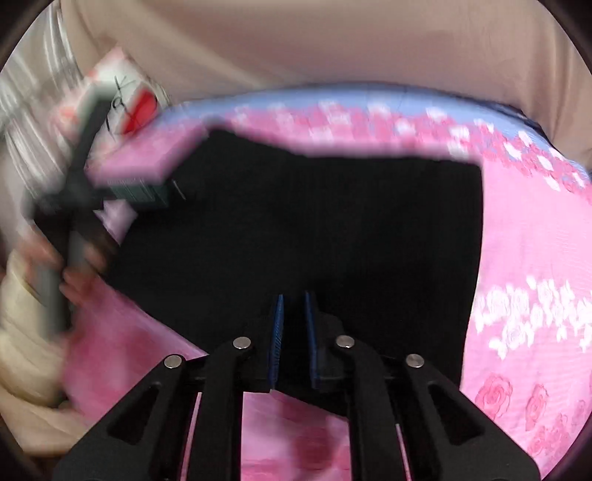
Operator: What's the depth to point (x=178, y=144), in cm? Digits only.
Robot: 40.0
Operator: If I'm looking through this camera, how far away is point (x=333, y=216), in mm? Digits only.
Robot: 174
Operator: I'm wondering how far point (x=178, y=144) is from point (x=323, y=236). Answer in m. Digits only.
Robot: 0.408
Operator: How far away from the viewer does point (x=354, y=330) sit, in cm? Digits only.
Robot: 12.8
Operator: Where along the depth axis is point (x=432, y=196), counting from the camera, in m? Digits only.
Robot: 0.165
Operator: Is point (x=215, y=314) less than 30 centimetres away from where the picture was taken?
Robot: Yes.
